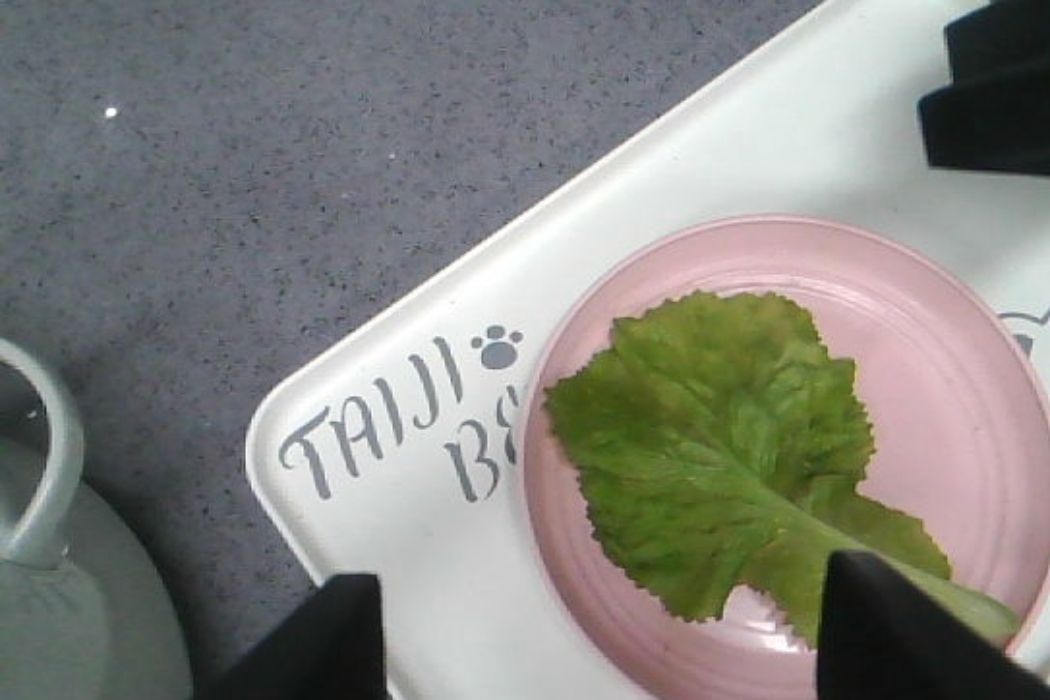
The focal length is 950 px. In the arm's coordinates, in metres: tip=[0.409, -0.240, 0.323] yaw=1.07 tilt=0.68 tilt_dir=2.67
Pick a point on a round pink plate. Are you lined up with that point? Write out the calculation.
Round pink plate: pixel (969, 455)
Spot straight below the gripper: (600, 661)
Gap right in the image ~ 0.145 m
Gap up in the image ~ 0.078 m
Image right, in the arm's axes = (cos(yaw), sin(yaw)) = (cos(1.07), sin(1.07)) = (0.480, 0.877)
Image up, in the arm's axes = (-sin(yaw), cos(yaw)) = (-0.877, 0.480)
Move = gap right * image right + gap up * image up = 0.145 * (0.480, 0.877) + 0.078 * (-0.877, 0.480) = (0.001, 0.165) m
Target = tip + move = (0.409, -0.240) + (0.001, 0.165) = (0.410, -0.075) m
Length of the move = sqrt(0.001**2 + 0.165**2) = 0.165 m
Lined up (within 0.02 m)? 0.165 >= 0.02, so no
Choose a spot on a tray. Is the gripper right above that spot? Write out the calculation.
Tray: pixel (379, 455)
Spot straight below the gripper: (600, 661)
Gap right in the image ~ -0.088 m
Gap up in the image ~ 0.079 m
Image right, in the arm's axes = (cos(yaw), sin(yaw)) = (cos(1.07), sin(1.07)) = (0.480, 0.877)
Image up, in the arm's axes = (-sin(yaw), cos(yaw)) = (-0.877, 0.480)
Move = gap right * image right + gap up * image up = -0.088 * (0.480, 0.877) + 0.079 * (-0.877, 0.480) = (-0.112, -0.039) m
Target = tip + move = (0.409, -0.240) + (-0.112, -0.039) = (0.297, -0.279) m
Length of the move = sqrt((-0.112)**2 + (-0.039)**2) = 0.119 m
Lined up (within 0.02 m)? 0.119 >= 0.02, so no
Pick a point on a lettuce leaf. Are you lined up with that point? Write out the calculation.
Lettuce leaf: pixel (716, 434)
Spot straight below the gripper: (600, 661)
Gap right in the image ~ 0.045 m
Gap up in the image ~ 0.083 m
Image right, in the arm's axes = (cos(yaw), sin(yaw)) = (cos(1.07), sin(1.07)) = (0.480, 0.877)
Image up, in the arm's axes = (-sin(yaw), cos(yaw)) = (-0.877, 0.480)
Move = gap right * image right + gap up * image up = 0.045 * (0.480, 0.877) + 0.083 * (-0.877, 0.480) = (-0.051, 0.079) m
Target = tip + move = (0.409, -0.240) + (-0.051, 0.079) = (0.358, -0.161) m
Length of the move = sqrt((-0.051)**2 + 0.079**2) = 0.094 m
Lined up (within 0.02 m)? 0.094 >= 0.02, so no
